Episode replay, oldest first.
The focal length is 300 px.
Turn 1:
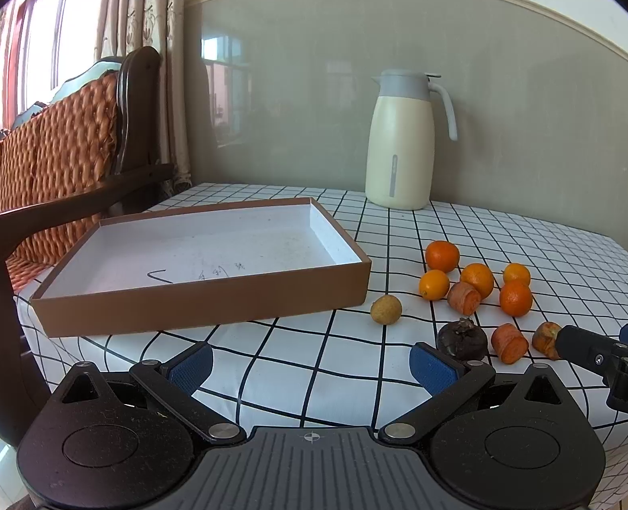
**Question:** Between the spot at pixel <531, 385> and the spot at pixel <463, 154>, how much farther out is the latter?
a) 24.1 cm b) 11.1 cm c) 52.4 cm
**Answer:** c) 52.4 cm

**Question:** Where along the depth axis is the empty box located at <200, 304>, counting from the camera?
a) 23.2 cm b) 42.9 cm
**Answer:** a) 23.2 cm

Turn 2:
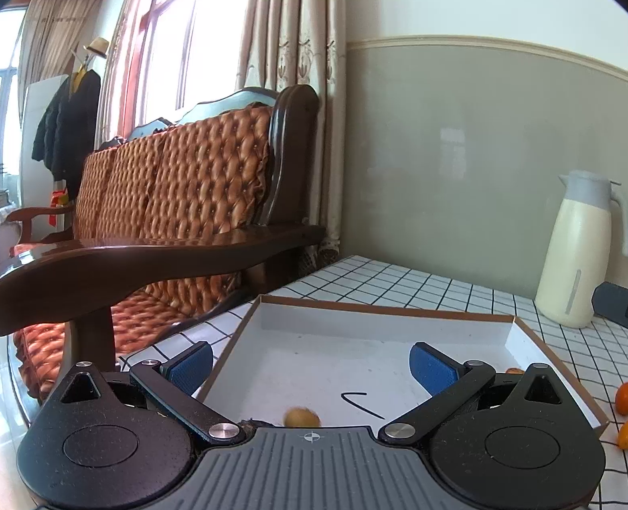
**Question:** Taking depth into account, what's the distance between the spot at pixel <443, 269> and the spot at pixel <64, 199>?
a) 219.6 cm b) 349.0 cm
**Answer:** a) 219.6 cm

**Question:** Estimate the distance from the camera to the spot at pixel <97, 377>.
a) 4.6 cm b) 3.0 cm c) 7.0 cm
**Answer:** c) 7.0 cm

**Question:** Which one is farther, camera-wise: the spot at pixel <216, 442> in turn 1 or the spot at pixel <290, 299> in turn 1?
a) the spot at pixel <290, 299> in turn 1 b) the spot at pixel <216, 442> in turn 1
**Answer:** a) the spot at pixel <290, 299> in turn 1

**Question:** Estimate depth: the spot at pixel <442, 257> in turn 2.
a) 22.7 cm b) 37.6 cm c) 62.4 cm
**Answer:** c) 62.4 cm

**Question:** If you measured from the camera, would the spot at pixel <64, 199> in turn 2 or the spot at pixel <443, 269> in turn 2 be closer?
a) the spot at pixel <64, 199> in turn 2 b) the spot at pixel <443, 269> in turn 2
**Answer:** b) the spot at pixel <443, 269> in turn 2

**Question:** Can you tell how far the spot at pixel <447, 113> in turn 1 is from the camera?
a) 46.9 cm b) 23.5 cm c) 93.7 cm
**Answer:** a) 46.9 cm

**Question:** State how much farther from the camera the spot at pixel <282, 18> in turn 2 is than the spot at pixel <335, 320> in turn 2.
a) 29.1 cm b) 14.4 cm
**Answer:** a) 29.1 cm

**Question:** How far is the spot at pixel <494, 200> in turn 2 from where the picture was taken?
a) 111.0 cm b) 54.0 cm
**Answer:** b) 54.0 cm

